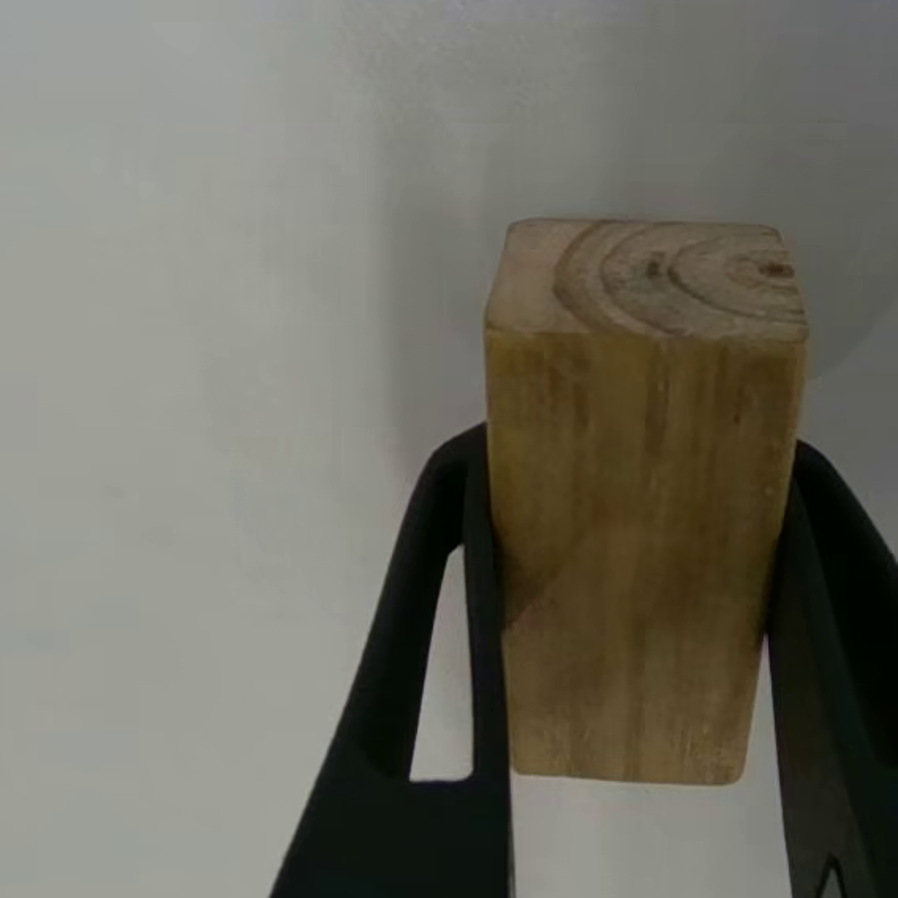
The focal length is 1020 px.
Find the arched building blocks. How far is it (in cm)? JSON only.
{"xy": [645, 539], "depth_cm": 10.3}
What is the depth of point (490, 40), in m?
0.111
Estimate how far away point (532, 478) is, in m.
0.101
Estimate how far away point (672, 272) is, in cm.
10.3
